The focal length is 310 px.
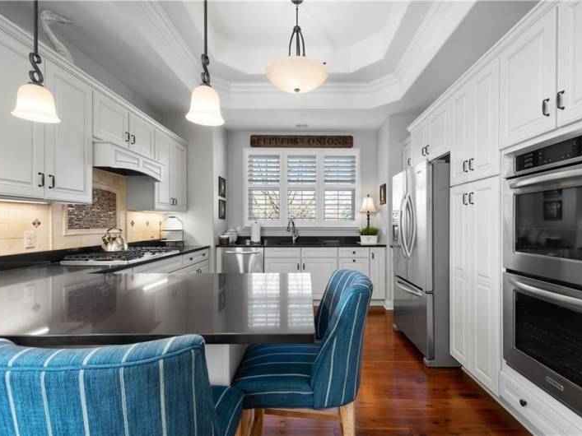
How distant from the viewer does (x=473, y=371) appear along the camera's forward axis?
206 centimetres

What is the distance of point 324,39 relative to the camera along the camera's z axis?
10.7ft

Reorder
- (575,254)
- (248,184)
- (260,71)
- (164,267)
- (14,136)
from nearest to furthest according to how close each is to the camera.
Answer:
1. (575,254)
2. (14,136)
3. (164,267)
4. (260,71)
5. (248,184)

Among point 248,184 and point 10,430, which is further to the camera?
point 248,184

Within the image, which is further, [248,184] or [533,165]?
[248,184]

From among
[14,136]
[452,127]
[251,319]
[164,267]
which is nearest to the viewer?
[251,319]

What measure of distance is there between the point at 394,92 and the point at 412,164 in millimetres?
925

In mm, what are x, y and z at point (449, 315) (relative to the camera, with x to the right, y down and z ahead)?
(1337, 824, 2530)

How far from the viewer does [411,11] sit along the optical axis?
96.9 inches

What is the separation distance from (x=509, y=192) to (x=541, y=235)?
12.6 inches

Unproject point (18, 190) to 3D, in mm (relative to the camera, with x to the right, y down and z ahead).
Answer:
(-1551, -157, 1830)

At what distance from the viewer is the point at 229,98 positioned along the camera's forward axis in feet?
12.8

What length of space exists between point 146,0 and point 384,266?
3822 mm

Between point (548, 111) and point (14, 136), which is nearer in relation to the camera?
point (548, 111)

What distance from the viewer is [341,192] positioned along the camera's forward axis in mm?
4931

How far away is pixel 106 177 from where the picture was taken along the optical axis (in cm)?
315

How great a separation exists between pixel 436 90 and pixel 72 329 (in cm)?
370

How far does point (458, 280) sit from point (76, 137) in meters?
3.03

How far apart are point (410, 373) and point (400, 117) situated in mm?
3171

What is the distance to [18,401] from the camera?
540 mm

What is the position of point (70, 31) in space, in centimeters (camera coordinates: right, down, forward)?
(-171, -145, 247)

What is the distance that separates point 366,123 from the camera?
14.7 feet

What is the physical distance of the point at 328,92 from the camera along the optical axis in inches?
151
